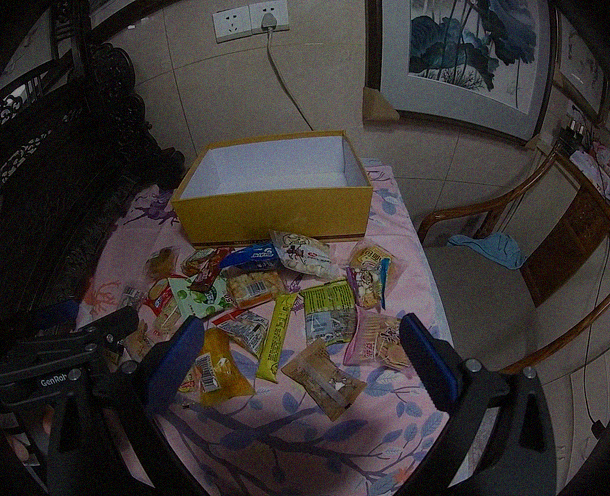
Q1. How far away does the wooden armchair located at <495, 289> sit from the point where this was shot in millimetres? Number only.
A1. 579

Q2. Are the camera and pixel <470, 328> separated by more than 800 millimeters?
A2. No

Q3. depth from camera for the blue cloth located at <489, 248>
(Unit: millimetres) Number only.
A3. 669

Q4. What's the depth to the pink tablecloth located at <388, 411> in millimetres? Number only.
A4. 235

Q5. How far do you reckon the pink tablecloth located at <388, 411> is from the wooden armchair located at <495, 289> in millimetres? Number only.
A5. 640

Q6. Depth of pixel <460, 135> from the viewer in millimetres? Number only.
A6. 540

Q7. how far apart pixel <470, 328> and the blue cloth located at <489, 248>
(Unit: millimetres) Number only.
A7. 349

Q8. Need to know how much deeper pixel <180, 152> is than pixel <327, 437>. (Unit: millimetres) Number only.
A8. 315

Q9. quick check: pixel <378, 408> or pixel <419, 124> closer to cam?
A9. pixel <378, 408>

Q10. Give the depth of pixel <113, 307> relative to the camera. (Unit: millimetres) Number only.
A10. 344

